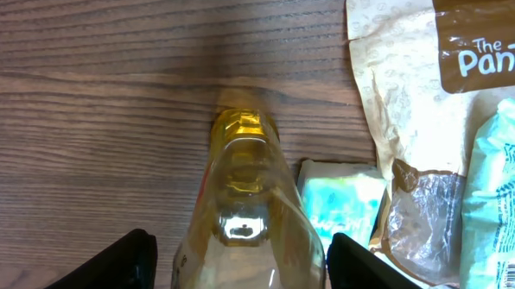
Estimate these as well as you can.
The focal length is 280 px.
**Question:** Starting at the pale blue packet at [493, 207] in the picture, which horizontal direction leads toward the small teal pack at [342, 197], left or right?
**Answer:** left

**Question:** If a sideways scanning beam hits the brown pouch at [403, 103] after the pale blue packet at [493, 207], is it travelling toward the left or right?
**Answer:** left

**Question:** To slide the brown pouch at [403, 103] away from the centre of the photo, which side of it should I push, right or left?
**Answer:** left

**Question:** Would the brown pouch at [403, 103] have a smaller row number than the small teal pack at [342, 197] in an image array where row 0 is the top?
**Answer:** yes

